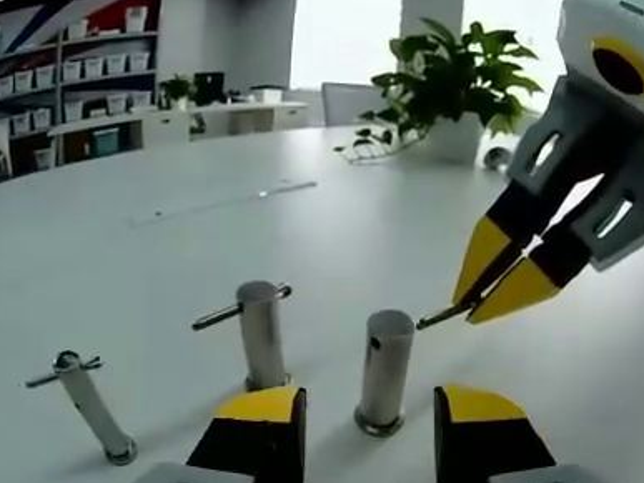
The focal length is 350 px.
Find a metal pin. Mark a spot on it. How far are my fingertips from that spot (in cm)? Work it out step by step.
Where the fingertips would meet: at (372, 400), depth: about 11.6 cm
Metal pin: at (390, 342), depth: about 13.1 cm
Ahead = object depth - fingertip depth = 13.1 - 11.6 = 1.5 cm
Right of the fingertips: about 0.7 cm
Down from the fingertips: about -1.7 cm
Distance = sqrt(ahead^2 + right^2 + down^2) = sqrt(1.5^2 + 0.7^2 + (-1.7)^2) = 2.4 cm
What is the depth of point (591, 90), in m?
0.124
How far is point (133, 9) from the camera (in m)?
3.279
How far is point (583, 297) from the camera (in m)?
0.279
